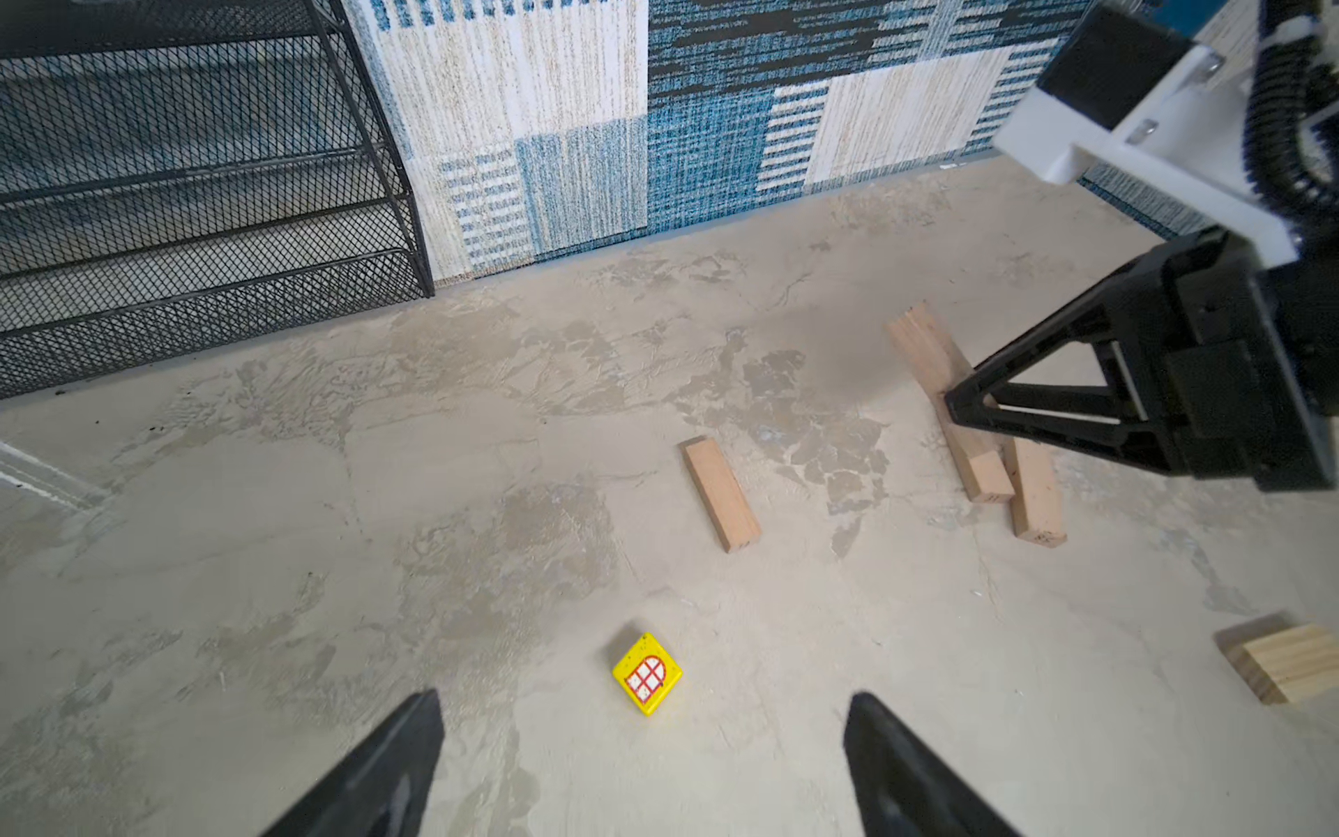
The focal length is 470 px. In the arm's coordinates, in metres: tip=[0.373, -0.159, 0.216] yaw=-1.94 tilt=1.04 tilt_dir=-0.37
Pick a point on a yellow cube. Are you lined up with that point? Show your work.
Yellow cube: pixel (648, 672)
Spot straight below the gripper: (638, 710)
Error right in the picture ≈ 0.007 m
Error up in the picture ≈ 0.016 m
Picture right, in the arm's axes = (cos(yaw), sin(yaw)) = (cos(-1.94), sin(-1.94)) = (-0.361, -0.933)
Picture up, in the arm's axes = (-sin(yaw), cos(yaw)) = (0.933, -0.361)
Move = error right × picture right + error up × picture up = 0.007 × (-0.361, -0.933) + 0.016 × (0.933, -0.361) = (0.012, -0.012) m
Goal = tip + move = (0.373, -0.159) + (0.012, -0.012) = (0.385, -0.171) m
Length of the move = √(0.012² + (-0.012)²) = 0.017 m
Lined up (within 0.02 m)? 0.017 < 0.02, so yes
